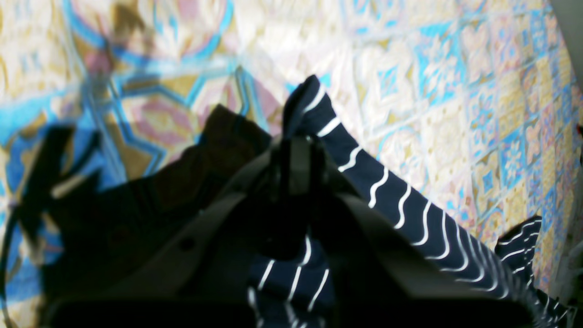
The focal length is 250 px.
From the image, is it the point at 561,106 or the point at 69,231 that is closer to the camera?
the point at 69,231

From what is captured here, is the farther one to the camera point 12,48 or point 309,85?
point 309,85

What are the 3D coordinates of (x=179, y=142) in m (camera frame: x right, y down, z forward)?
(-0.070, -0.014, 0.147)

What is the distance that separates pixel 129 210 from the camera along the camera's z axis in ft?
0.447

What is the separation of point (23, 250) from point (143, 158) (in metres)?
0.068

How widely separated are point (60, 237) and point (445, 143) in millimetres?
347

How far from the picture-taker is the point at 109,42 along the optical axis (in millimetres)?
130

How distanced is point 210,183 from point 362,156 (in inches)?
4.86

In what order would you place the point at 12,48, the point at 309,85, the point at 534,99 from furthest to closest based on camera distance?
1. the point at 534,99
2. the point at 309,85
3. the point at 12,48

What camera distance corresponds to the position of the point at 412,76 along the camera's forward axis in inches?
9.90

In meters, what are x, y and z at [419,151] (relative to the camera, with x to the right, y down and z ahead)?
(0.133, -0.016, 0.267)

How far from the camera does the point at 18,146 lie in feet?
0.378

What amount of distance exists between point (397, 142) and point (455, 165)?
0.115 m

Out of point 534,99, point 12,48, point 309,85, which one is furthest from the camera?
point 534,99

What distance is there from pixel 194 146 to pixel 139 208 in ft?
0.151

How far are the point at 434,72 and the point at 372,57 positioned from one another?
0.320 ft

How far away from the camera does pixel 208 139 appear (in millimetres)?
155

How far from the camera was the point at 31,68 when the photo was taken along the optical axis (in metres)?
0.117

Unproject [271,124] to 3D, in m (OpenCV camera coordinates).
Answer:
(-0.018, -0.030, 0.174)

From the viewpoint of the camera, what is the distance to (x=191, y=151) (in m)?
0.150

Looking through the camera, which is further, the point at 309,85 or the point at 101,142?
the point at 309,85

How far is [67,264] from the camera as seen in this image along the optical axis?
12.4cm

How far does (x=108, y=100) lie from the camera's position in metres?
0.131
